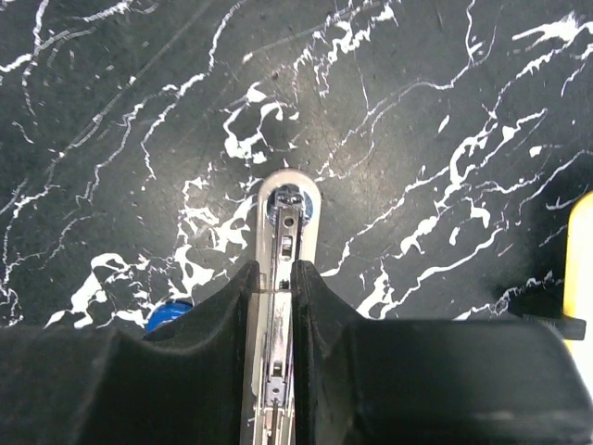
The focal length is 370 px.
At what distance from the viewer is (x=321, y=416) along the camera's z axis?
0.059 m

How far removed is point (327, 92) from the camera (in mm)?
201

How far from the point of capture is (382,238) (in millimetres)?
226

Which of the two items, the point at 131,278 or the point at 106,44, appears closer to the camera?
the point at 106,44

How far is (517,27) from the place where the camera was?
19.6cm

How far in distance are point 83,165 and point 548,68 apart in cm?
26.9

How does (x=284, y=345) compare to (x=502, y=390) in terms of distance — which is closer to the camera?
(x=502, y=390)

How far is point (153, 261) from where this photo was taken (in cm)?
22.4

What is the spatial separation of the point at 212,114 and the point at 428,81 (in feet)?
0.398

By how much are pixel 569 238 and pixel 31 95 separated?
307 mm

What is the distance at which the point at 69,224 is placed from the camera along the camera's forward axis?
21.5 cm

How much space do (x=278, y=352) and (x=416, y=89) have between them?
170mm

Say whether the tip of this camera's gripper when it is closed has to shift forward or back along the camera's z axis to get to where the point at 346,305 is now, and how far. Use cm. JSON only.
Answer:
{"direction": "back", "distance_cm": 5.5}

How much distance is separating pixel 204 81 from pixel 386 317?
0.183 meters

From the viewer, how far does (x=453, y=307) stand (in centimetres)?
24.2

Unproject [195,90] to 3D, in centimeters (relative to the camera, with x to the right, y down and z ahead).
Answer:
(-5.5, -7.4, 19.8)

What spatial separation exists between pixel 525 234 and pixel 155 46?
245 millimetres

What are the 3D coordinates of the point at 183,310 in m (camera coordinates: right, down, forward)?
(-0.071, 0.053, 0.228)

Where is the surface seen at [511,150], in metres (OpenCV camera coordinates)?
(0.127, -0.045, 0.214)

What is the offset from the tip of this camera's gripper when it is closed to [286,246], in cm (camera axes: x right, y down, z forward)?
(0.2, -0.6, 4.8)

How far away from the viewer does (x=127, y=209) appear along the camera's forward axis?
0.214 metres

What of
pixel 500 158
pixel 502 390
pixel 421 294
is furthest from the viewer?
pixel 421 294

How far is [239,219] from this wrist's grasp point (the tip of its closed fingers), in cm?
7.7

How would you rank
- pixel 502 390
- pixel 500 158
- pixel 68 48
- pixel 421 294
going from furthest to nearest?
pixel 421 294
pixel 500 158
pixel 68 48
pixel 502 390

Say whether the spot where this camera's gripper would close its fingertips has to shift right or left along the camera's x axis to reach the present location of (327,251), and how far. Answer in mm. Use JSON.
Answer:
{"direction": "right", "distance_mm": 27}

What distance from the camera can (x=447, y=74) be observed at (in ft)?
0.659

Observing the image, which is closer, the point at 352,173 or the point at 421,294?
the point at 352,173
